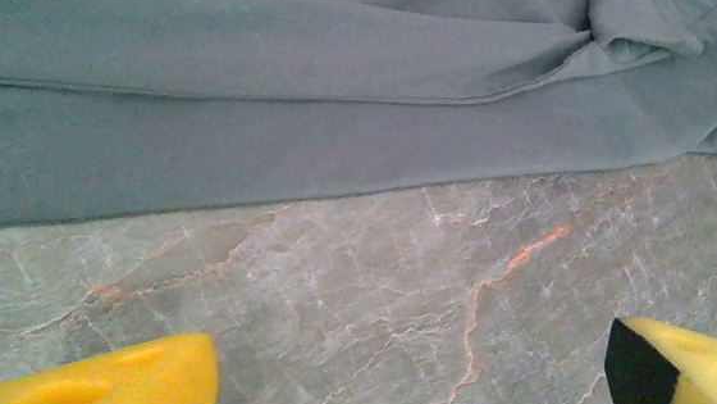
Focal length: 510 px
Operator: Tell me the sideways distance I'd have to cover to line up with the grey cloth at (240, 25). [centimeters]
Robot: 8.2 centimeters left.
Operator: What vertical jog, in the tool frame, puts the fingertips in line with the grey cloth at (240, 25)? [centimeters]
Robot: 2.5 centimeters up.
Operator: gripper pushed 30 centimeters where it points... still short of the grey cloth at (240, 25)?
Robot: no
